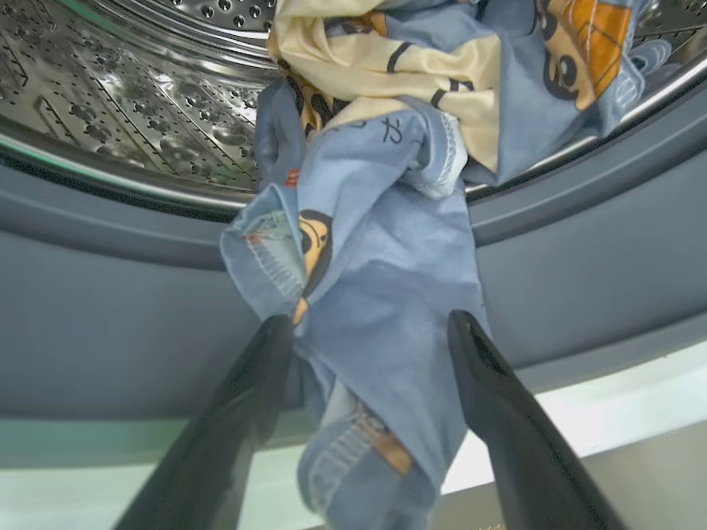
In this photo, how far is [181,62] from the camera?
0.358m

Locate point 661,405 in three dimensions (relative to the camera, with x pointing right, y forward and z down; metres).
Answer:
(0.133, 0.159, 0.061)

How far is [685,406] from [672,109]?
122mm

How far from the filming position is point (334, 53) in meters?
0.172

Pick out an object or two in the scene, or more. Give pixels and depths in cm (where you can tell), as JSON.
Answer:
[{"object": "grey rubber ring", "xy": [33, 312]}, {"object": "steel drum", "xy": [112, 96], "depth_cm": 29.5}]

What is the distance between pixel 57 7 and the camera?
0.303m

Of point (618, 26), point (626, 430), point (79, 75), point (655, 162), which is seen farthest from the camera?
point (79, 75)

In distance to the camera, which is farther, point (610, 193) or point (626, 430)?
point (626, 430)

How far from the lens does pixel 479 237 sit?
0.149 metres

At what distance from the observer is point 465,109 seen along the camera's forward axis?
145mm

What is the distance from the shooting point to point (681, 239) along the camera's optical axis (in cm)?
11.4

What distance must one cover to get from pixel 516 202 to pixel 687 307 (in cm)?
6.6

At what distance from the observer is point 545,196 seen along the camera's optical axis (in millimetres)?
147

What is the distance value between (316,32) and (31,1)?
0.267 metres

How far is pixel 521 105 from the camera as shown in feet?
0.455

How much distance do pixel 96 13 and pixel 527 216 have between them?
38.8 centimetres

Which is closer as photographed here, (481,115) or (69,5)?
(481,115)

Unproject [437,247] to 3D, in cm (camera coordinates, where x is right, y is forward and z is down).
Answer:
(2.8, 13.0, -0.6)
